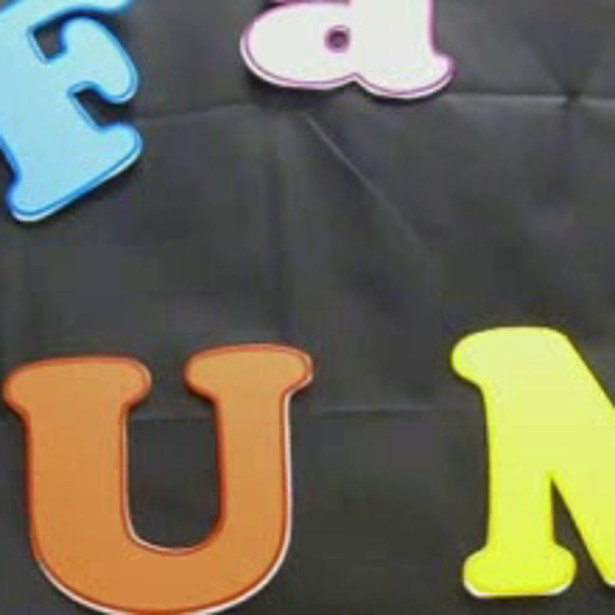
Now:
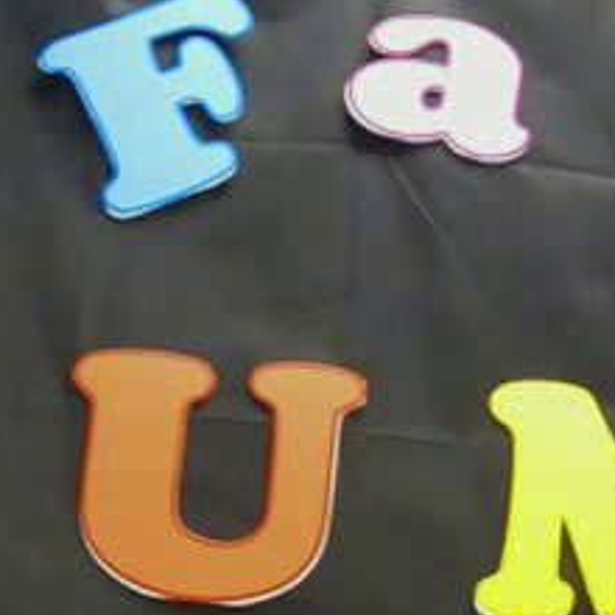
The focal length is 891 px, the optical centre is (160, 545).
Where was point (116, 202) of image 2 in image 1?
[22, 206]
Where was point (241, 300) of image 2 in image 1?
[169, 288]
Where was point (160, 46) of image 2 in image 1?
[42, 34]
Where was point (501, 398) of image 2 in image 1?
[464, 353]
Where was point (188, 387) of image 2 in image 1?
[123, 390]
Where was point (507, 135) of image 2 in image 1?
[425, 67]
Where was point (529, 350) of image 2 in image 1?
[488, 297]
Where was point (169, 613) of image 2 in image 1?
out of view
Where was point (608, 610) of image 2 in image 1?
out of view
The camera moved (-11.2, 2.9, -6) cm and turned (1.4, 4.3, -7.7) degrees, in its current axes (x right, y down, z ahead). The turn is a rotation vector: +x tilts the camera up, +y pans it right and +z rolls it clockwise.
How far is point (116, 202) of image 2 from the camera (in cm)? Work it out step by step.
In image 1: (22, 206)
Lens distortion: too large to triangulate
Estimated depth ≈ 95.2 cm
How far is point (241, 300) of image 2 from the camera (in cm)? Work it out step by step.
In image 1: (169, 288)
Lens distortion: too large to triangulate
Estimated depth ≈ 94.4 cm
